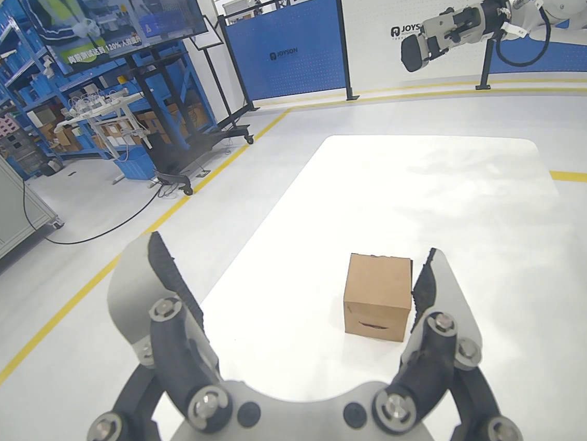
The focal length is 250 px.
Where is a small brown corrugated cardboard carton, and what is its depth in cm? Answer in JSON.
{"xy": [378, 286], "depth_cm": 30.7}
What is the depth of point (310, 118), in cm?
286.1
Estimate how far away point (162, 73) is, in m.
2.04
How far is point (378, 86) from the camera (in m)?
2.85
